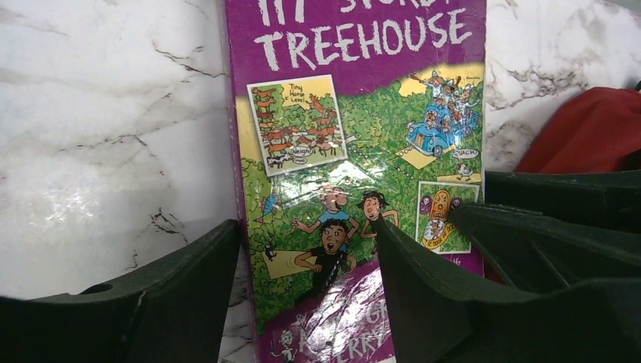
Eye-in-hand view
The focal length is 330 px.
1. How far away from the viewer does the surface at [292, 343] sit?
About 14.3 cm
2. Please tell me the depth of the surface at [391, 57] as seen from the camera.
About 15.6 cm
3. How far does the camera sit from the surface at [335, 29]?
About 14.5 cm
